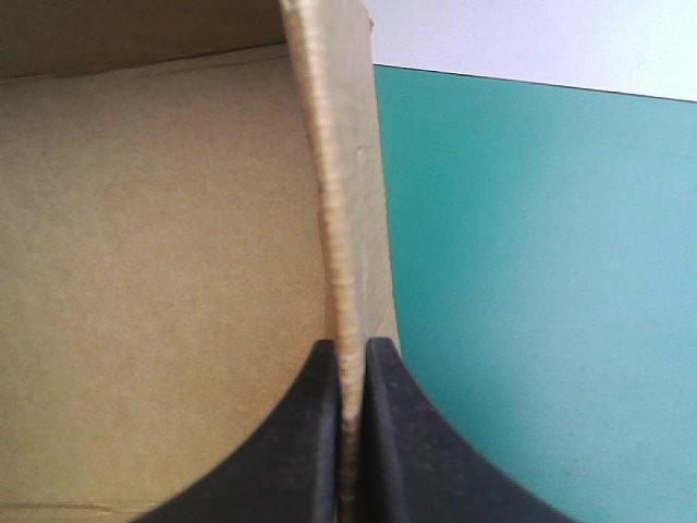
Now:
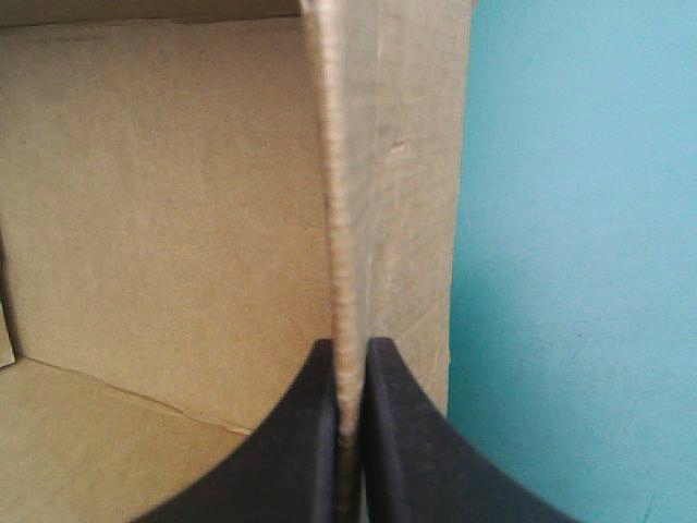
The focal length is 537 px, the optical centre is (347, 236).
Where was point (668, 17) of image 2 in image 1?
[674, 181]
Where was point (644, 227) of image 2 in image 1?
[635, 373]
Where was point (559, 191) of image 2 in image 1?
[558, 326]
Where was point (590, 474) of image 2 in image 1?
out of view
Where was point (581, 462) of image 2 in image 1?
out of view
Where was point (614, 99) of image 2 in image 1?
[618, 248]
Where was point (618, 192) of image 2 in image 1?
[613, 336]
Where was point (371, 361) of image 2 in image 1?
on the gripper
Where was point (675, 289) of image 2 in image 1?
[661, 440]
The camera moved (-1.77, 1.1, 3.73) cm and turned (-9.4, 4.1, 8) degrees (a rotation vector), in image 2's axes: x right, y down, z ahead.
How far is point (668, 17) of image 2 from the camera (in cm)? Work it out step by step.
In image 1: (674, 181)
Lens distortion: small
Without the rotation = (674, 181) rotated by (9.4, -4.1, -8) degrees = (618, 51)
Disparity in x = 618 - 668 = -50 px
Pixels from centre = 618 - 347 = 271 px
Depth = (focal length * move right - pixels from centre * move ahead) / disparity = (537 * (-1.77) - 271 * 3.73) / (-50) = (-950.49 - 1010.83) / (-50) = -1961.32 / (-50) = 39.2 cm
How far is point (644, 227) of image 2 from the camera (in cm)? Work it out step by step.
In image 1: (635, 373)
Lens distortion: small
Without the rotation = (635, 373) rotated by (9.4, -4.1, -8) degrees = (591, 243)
Disparity in x = 591 - 644 = -53 px
Pixels from centre = 591 - 347 = 244 px
Depth = (focal length * move right - pixels from centre * move ahead) / disparity = (537 * (-1.77) - 244 * 3.73) / (-53) = (-950.49 - 910.12) / (-53) = -1860.61 / (-53) = 35.1 cm
